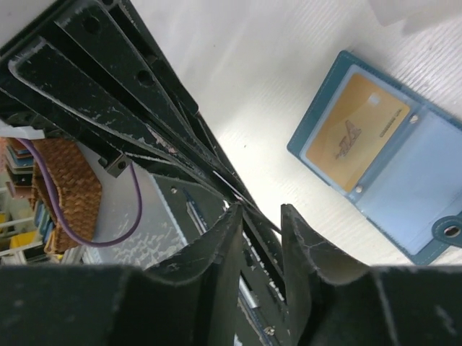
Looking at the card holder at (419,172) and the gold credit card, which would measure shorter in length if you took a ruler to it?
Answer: The gold credit card
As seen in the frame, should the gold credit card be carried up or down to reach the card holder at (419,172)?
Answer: Down
